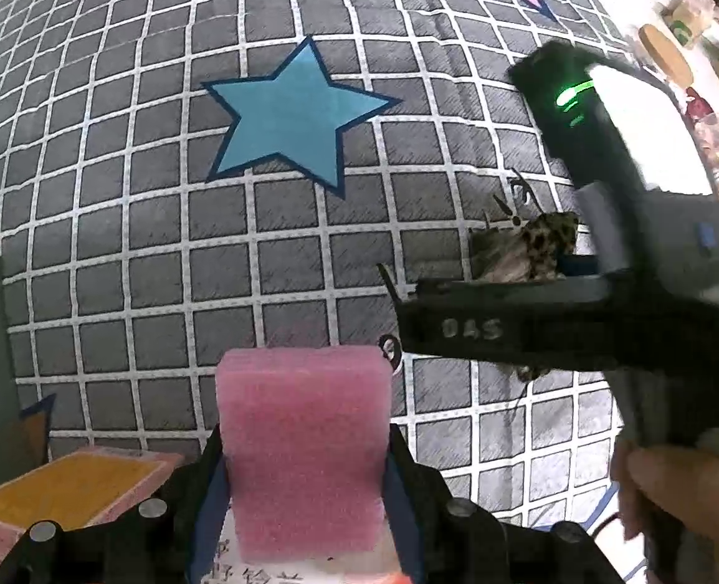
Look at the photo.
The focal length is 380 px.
How far does the camera sit from the pink sponge at (306, 450) in cm? A rough figure will do. Leave out the unit. 9
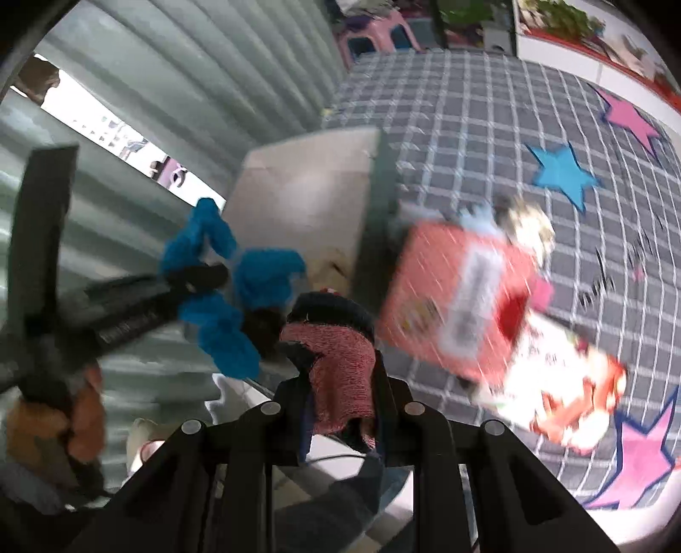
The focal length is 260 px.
How far does the camera sit from the spot at pixel (380, 417) in cm? A rough figure will do. Leave out the unit. 8
